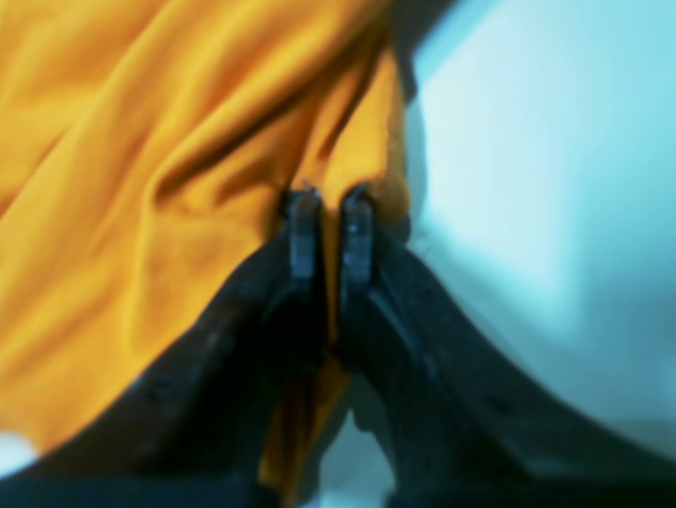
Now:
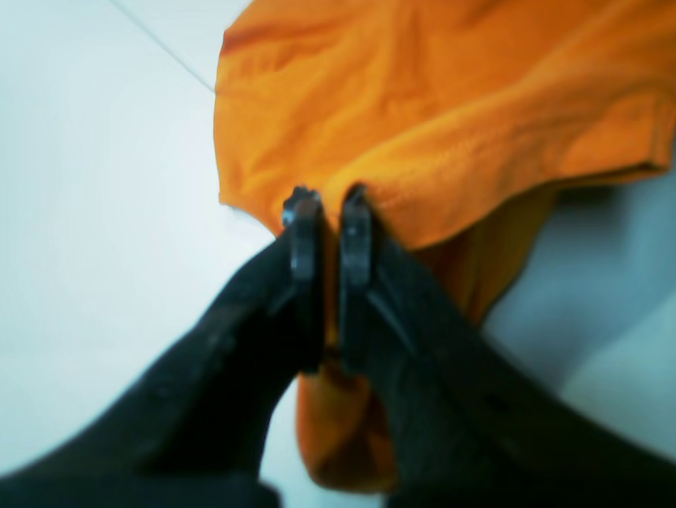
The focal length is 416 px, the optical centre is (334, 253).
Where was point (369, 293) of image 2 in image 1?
on the gripper
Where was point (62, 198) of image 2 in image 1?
out of view
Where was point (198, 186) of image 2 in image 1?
out of view
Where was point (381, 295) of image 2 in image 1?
on the gripper
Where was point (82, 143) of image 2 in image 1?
out of view
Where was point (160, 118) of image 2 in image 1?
out of view
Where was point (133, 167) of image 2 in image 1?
out of view
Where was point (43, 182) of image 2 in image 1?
out of view
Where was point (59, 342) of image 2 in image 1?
out of view
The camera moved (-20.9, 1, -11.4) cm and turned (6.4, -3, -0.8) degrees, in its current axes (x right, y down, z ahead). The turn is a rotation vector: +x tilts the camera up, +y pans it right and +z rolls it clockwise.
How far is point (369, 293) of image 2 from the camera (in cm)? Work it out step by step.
Same point in image 1: it moves with the camera, so can't triangulate
Depth ≈ 8.7 cm
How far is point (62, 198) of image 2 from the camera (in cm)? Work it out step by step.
Same point in image 1: out of view, so can't triangulate
Depth ≈ 31.5 cm
